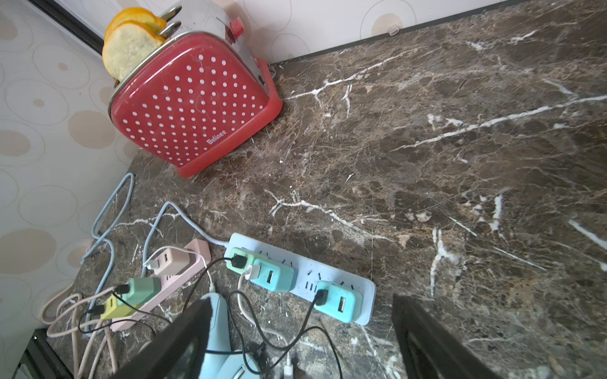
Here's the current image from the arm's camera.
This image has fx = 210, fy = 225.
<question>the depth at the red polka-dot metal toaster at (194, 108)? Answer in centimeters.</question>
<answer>36.4 cm.</answer>
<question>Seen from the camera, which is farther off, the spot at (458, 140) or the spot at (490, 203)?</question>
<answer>The spot at (458, 140).</answer>
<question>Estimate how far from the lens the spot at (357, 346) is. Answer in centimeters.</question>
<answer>24.5 cm.</answer>
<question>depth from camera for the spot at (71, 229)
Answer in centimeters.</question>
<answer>61.3 cm.</answer>
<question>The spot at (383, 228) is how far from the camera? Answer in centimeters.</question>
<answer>27.8 cm.</answer>
